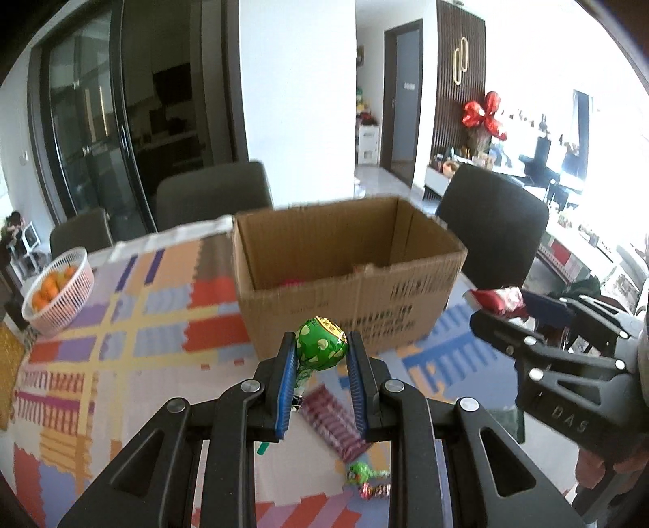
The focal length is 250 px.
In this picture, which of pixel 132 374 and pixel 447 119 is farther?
pixel 447 119

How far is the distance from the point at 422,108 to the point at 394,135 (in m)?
1.103

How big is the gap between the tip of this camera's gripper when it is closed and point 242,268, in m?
0.160

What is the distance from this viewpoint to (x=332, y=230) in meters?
0.337

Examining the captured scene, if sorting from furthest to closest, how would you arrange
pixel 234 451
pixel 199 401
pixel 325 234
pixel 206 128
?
pixel 206 128, pixel 325 234, pixel 199 401, pixel 234 451

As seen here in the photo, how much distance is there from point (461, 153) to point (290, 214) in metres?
2.626

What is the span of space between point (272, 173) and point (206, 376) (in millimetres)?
1234

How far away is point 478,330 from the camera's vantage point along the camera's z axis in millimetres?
133

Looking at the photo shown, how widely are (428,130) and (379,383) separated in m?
2.725

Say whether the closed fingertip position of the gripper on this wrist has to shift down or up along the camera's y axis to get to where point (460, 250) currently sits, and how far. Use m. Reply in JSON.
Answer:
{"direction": "up", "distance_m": 0.063}

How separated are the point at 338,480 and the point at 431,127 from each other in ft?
8.851

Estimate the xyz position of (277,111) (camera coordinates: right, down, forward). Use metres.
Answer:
(-0.227, -0.849, 1.071)

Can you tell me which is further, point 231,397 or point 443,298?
point 443,298

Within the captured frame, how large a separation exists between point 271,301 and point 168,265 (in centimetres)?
40.6

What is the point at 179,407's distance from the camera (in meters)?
0.063

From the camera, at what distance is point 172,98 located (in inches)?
89.20

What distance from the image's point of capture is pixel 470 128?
192.2 centimetres

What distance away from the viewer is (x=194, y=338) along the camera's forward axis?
1.088ft

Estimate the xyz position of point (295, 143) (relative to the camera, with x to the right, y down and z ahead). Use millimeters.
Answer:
(-142, -717, 1215)

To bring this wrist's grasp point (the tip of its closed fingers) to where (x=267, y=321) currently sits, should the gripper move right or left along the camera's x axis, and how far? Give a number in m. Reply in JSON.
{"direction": "left", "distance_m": 0.046}

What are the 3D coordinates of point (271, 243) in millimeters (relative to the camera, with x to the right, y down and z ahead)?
(-65, -44, 324)

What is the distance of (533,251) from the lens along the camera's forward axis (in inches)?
19.96

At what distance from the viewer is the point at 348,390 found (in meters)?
0.277

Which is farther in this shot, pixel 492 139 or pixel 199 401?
pixel 492 139

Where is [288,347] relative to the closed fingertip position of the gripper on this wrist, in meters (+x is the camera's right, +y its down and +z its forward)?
(-0.014, -0.004, -0.026)

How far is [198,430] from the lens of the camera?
61 mm

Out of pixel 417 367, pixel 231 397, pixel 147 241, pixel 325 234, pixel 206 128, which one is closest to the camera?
pixel 231 397
